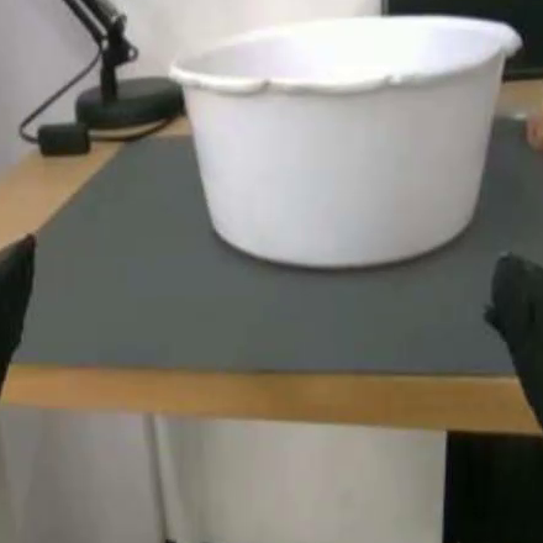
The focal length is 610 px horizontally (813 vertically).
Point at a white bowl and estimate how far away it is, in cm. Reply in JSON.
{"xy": [341, 128], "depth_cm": 34.4}
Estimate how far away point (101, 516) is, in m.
1.241
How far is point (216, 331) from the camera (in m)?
0.353
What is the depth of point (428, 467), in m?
1.092
